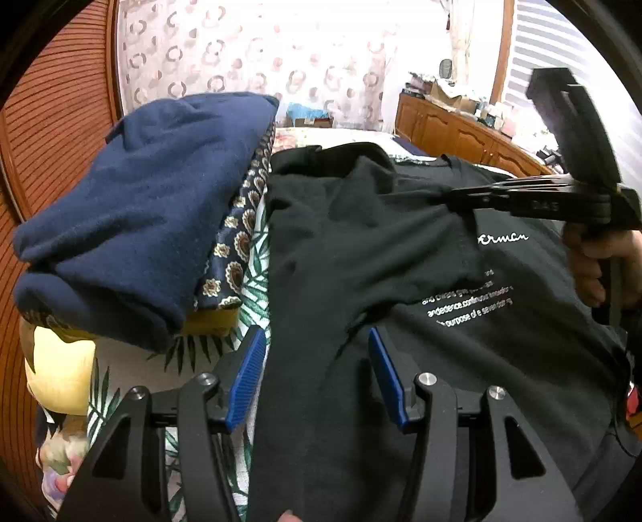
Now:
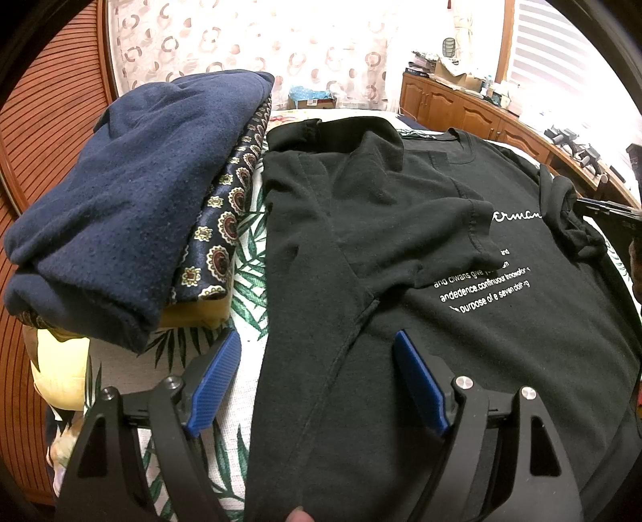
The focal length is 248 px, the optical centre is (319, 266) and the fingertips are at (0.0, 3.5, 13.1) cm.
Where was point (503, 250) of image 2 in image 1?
[487, 271]
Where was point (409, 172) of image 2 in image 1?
[399, 195]
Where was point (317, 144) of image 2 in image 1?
[316, 168]
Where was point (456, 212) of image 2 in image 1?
[442, 233]
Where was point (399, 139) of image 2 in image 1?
[392, 164]
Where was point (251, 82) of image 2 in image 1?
[260, 108]
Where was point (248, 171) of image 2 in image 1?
[258, 194]
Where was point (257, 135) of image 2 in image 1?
[264, 159]
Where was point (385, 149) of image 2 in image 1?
[378, 173]
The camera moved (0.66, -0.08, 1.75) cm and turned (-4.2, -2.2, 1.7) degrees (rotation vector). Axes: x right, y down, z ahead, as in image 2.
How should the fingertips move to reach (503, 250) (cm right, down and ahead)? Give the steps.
Same point in image 1: (487, 271)
Lens distortion: too large to triangulate
Estimated depth ≈ 16.0 cm
Right of the camera ≈ 14.9 cm
Down from the camera ≈ -1.3 cm
Offset = (right, down, depth) − fingertips = (14.9, -1.3, 16.0) − (0.0, 3.5, 13.1) = (14.9, -4.8, 2.9) cm
Is that point where the fingertips would close? no
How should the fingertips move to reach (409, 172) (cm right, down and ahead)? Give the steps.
Same point in image 1: (399, 195)
Lens distortion: too large to triangulate
Estimated depth ≈ 21.5 cm
Right of the camera ≈ 8.6 cm
Down from the camera ≈ -9.1 cm
Offset = (right, down, depth) − fingertips = (8.6, -9.1, 21.5) − (0.0, 3.5, 13.1) = (8.6, -12.6, 8.4) cm
Is that point where the fingertips would close? no
